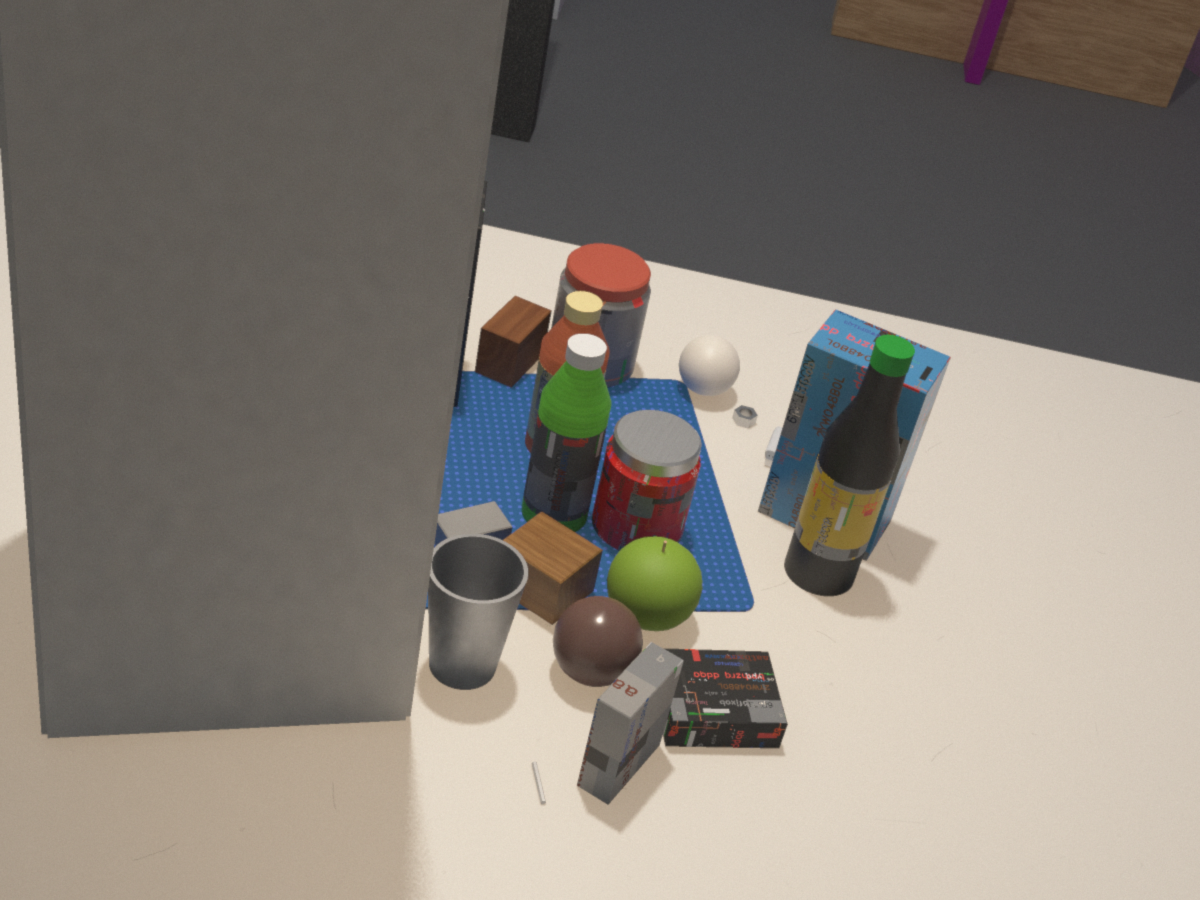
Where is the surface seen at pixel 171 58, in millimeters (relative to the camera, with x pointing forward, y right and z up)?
(812, -212, 194)

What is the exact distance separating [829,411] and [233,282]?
1.891 feet

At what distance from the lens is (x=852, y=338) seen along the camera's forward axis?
1.318 meters

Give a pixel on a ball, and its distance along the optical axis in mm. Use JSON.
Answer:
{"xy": [596, 640], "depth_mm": 1179}

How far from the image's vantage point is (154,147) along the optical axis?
0.841m

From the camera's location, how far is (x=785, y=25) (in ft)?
13.971

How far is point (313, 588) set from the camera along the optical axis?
41.84 inches

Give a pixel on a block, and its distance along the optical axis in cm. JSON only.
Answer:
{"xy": [512, 341], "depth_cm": 145.9}

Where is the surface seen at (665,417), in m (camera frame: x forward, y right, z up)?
(1.323, 0.053, 0.026)

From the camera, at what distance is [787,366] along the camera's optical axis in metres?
1.593

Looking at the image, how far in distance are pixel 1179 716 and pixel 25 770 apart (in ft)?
2.840

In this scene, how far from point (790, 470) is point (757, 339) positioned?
0.278 meters

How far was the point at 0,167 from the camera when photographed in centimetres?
163.7

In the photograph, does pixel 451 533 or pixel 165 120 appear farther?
pixel 451 533

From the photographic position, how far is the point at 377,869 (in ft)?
3.496

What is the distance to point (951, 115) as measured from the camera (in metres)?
4.001

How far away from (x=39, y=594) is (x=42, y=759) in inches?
5.44

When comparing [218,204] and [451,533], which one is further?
[451,533]

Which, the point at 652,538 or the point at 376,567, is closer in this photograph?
the point at 376,567
